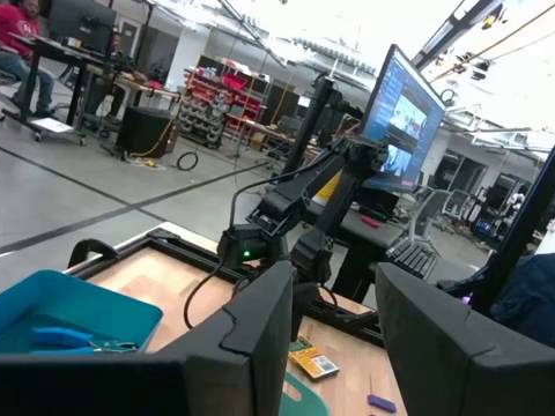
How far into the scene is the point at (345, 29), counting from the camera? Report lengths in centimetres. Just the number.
430.5
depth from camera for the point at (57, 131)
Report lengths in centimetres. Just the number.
351.6
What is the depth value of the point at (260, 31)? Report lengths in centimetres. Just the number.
456.0
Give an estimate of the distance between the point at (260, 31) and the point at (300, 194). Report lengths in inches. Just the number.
176.1
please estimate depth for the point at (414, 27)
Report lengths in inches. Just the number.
158.3
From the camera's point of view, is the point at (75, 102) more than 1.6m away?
Yes
